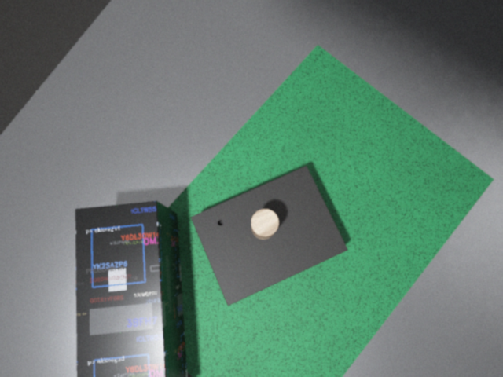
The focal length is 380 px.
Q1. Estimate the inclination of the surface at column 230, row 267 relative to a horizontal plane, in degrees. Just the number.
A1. 0

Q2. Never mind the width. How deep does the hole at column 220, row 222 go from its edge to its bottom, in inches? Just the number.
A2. 0.4

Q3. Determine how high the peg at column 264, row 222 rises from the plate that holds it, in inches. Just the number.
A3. 1.8

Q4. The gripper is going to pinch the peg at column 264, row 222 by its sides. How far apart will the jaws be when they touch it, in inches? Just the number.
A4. 0.9

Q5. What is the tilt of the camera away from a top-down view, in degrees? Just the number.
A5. 11

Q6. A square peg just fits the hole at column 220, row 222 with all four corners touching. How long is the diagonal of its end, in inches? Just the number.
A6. 0.2

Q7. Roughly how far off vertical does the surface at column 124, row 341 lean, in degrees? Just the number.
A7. 90

